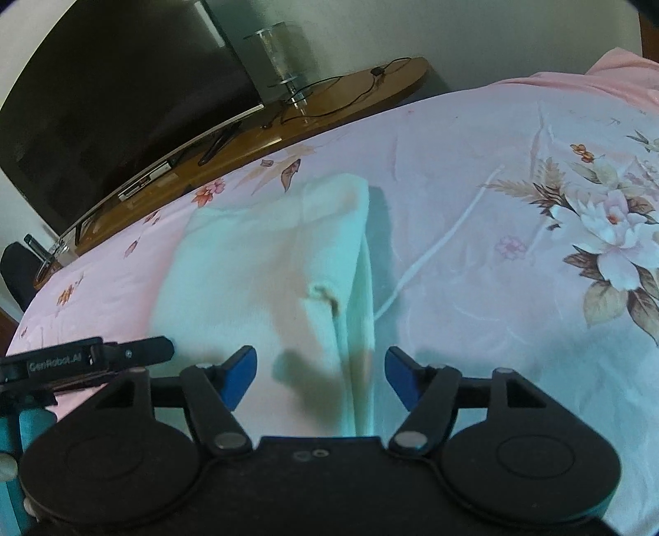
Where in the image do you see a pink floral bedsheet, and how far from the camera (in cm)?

494,206, 22.0 centimeters

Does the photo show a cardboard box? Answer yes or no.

No.

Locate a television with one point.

103,103

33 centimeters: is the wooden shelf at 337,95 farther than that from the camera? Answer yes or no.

Yes.

